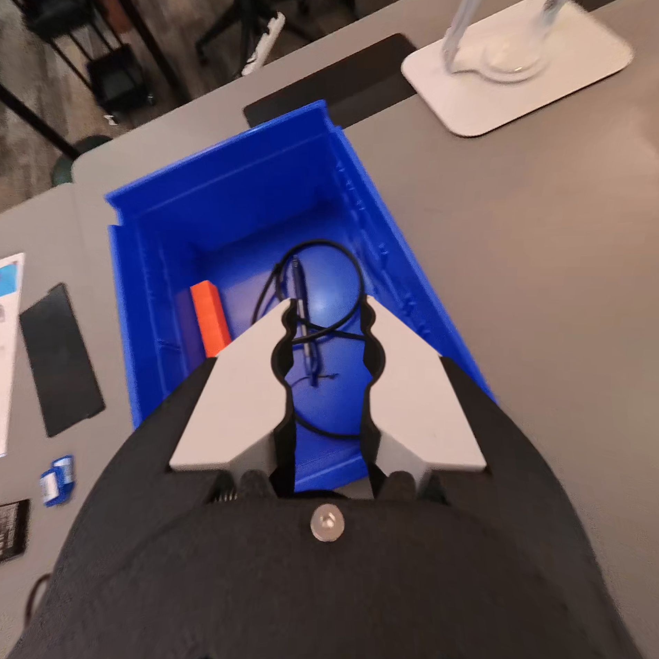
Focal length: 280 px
Measure how far the spot at (x=452, y=393) and the spot at (x=636, y=618) are from each other.
A) 28.1 centimeters
B) 13.1 centimeters
C) 60.4 centimeters
A)
What's the distance between the spot at (x=36, y=84) and the spot at (x=16, y=100)?
A) 78.0 centimeters
B) 113.0 centimeters
B)
Give me the range from the camera to the spot at (x=240, y=158).
A) 25.8 centimeters
B) 5.5 centimeters
C) 2.5 centimeters
D) 11.9 centimeters
A)
Can you tell how far the spot at (x=636, y=618) is from the camera?
A) 19.6 centimeters
B) 30.0 centimeters
A)
